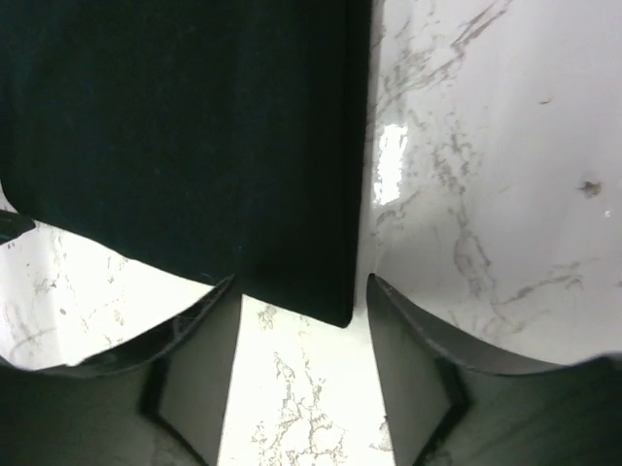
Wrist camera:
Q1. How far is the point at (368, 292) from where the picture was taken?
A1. 5.9 inches

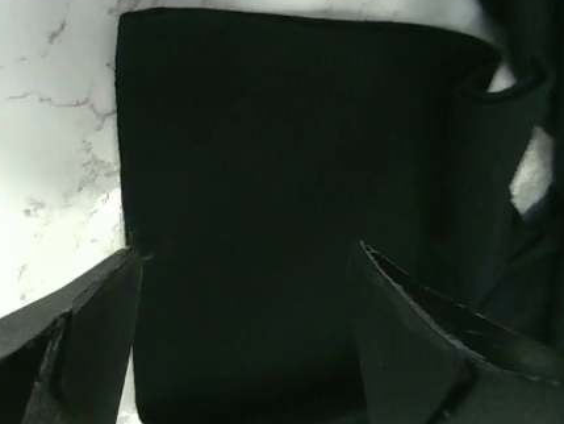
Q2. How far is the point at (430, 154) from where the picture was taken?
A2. 7.8 inches

